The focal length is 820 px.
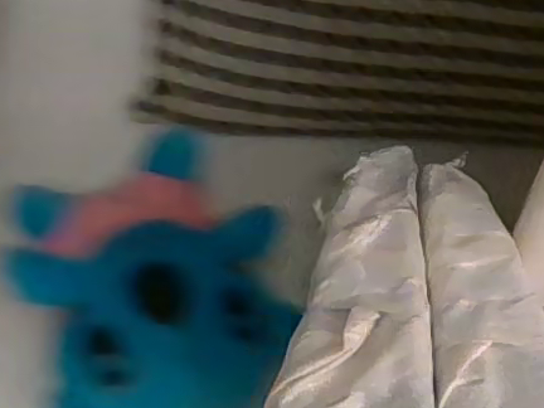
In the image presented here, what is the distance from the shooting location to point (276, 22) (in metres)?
0.615

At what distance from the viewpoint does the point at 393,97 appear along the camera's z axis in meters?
0.641

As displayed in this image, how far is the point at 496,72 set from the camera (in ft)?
2.055

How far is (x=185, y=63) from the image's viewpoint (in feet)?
2.107

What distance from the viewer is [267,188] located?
600 mm

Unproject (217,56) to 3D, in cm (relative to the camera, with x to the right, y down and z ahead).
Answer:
(-4.0, -11.3, 63.5)

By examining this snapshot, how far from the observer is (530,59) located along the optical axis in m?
0.620

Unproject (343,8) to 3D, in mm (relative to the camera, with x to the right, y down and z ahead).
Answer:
(55, -145, 606)

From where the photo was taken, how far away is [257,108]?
65.1cm

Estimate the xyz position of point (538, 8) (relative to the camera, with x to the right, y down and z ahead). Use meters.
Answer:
(0.201, -0.147, 0.600)

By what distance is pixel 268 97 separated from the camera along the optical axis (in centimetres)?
64.6

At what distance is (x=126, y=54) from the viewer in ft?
2.367
